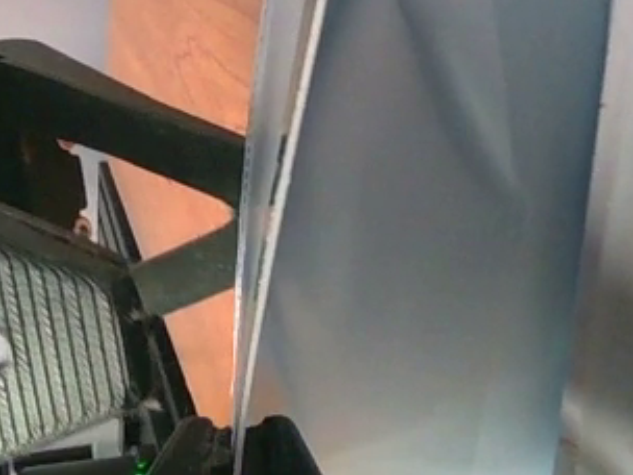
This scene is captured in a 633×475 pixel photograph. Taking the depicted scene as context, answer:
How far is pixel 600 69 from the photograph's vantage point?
99mm

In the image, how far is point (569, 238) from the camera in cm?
10.6

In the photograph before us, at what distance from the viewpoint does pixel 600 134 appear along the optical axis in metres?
0.098

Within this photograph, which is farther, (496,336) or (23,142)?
(23,142)

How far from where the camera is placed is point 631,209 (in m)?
0.095

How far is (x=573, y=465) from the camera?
110 millimetres

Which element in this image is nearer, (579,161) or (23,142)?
(579,161)

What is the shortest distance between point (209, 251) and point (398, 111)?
0.047 metres

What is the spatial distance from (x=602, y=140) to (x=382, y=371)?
4.2cm

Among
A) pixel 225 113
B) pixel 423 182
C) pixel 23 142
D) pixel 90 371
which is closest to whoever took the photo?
pixel 90 371

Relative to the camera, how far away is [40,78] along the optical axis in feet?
0.463

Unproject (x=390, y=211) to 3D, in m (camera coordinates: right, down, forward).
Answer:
(0.009, -0.004, 0.107)

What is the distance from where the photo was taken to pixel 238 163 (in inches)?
5.14

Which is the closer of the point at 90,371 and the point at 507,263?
the point at 90,371

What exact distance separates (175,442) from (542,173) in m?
0.055

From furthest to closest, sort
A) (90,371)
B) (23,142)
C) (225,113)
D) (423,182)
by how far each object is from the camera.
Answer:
(225,113) → (23,142) → (423,182) → (90,371)

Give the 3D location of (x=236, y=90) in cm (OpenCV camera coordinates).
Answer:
(-2.4, -4.5, 24.4)

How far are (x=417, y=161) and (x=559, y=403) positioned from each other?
3.7cm

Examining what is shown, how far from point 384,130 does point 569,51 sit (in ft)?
0.078

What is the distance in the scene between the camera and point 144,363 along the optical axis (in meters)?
0.086

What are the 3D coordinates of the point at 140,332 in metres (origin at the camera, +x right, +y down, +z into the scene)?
(-0.018, 0.010, 0.085)

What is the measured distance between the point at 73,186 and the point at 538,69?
0.097m

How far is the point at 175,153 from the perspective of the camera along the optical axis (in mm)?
134
